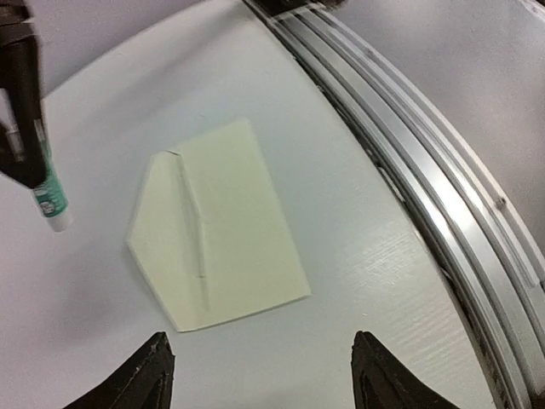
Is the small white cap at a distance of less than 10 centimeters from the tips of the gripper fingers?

No

